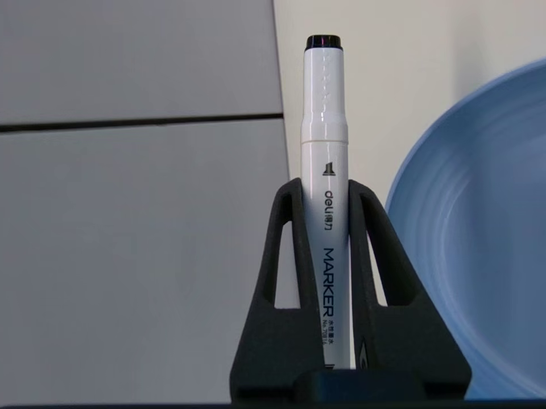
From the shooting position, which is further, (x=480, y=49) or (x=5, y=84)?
(x=5, y=84)

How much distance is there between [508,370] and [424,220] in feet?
0.322

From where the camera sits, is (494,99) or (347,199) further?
(494,99)

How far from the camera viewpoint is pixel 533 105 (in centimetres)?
17.0

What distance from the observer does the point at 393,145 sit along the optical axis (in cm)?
24.0

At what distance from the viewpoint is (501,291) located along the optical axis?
0.201 meters

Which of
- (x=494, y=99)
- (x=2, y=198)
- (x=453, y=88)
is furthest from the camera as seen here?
(x=2, y=198)

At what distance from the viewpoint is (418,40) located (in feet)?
0.708

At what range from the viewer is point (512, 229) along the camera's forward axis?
0.626 ft

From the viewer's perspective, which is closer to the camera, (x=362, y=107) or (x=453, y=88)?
(x=453, y=88)

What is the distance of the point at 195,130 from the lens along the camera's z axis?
1.119 feet

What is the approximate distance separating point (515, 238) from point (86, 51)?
362 millimetres

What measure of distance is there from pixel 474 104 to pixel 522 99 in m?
0.022

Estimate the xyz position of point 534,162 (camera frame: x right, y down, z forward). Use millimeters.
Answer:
(133, -21, 177)

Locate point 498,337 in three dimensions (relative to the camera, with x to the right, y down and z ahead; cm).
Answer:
(13.3, 7.9, 20.5)

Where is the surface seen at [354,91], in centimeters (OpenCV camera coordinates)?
(5.8, -8.1, 25.8)

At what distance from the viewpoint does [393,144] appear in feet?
0.786

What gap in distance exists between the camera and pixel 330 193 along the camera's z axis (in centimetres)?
11.4

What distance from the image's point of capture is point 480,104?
18.1cm

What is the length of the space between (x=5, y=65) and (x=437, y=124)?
1.143 ft

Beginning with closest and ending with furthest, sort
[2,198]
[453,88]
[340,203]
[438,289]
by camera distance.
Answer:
[340,203], [453,88], [438,289], [2,198]

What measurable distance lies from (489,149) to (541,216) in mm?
43

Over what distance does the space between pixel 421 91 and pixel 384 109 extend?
2.8 centimetres
